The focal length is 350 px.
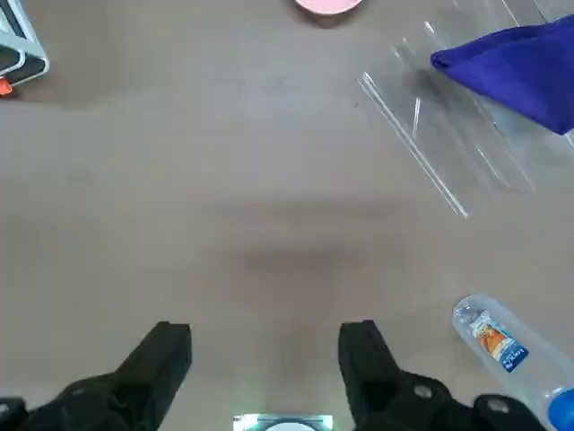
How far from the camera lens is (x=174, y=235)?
59.8 cm

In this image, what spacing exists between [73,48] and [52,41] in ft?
0.108

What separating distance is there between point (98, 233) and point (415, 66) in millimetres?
592

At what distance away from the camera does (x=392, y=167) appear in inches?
22.46

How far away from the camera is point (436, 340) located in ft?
2.113

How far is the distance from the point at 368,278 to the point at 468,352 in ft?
0.814

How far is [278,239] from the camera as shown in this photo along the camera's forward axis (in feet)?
1.966

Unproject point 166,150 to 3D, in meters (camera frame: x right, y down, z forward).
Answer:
(-0.201, -0.112, 0.565)

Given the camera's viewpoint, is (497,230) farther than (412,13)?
Yes

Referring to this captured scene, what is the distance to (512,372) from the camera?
465 mm

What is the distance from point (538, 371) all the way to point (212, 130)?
1.870 feet

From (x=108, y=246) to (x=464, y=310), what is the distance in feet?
2.100

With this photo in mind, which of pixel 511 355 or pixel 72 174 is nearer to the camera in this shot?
pixel 511 355

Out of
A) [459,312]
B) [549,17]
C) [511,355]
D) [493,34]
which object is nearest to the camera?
[493,34]

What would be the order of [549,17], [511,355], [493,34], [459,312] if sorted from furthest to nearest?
[459,312], [549,17], [511,355], [493,34]

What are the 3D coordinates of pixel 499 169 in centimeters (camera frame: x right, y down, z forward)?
(34.6, -8.3, 57.0)

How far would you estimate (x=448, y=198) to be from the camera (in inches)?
22.91

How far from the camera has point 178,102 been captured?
1.797 feet

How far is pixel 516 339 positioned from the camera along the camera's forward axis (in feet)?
1.613

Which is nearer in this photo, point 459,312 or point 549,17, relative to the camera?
point 549,17

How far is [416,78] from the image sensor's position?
538mm

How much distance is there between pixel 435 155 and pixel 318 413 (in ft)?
1.749

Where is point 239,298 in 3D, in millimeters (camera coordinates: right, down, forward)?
(-90, 143, 625)
